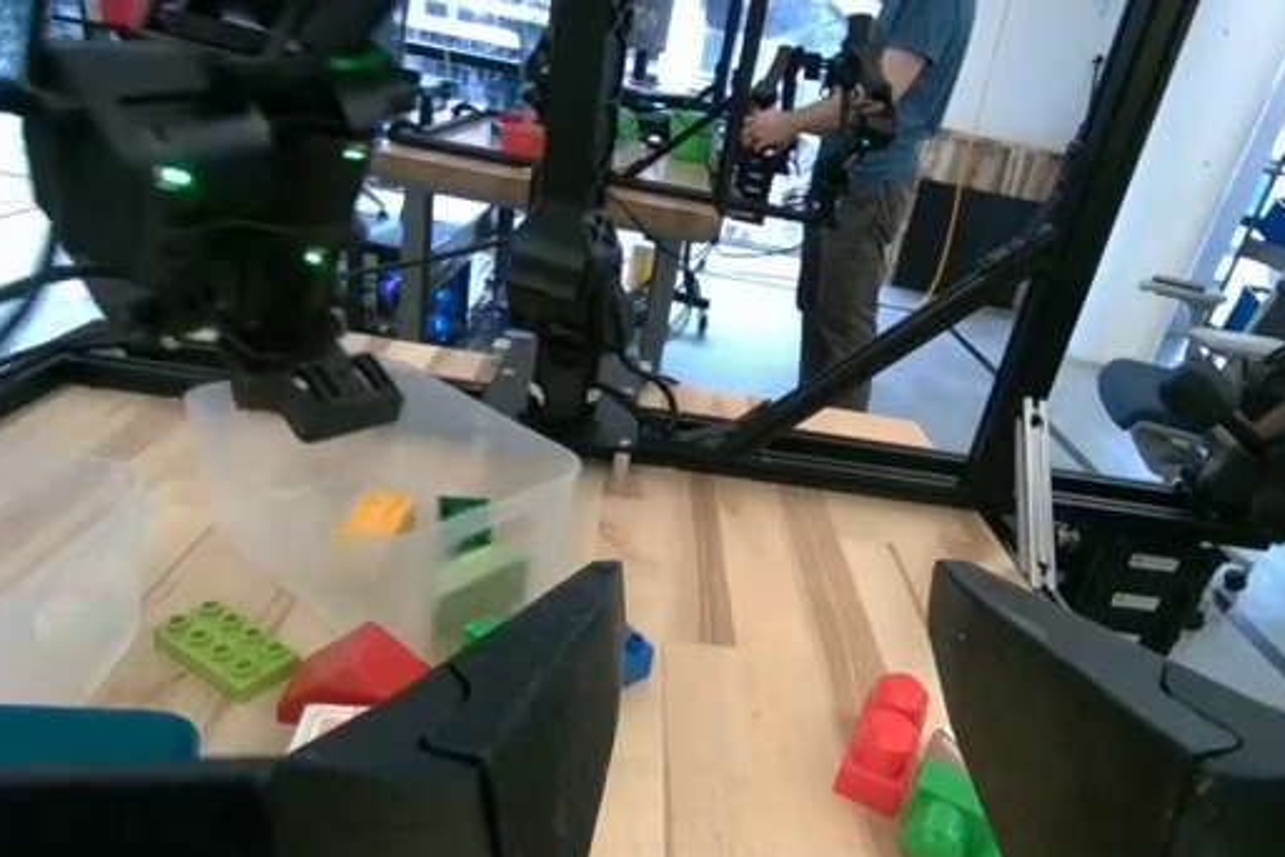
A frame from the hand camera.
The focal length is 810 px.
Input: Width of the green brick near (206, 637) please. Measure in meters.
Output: about 0.034 m
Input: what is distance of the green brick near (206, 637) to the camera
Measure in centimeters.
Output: about 38.4 cm
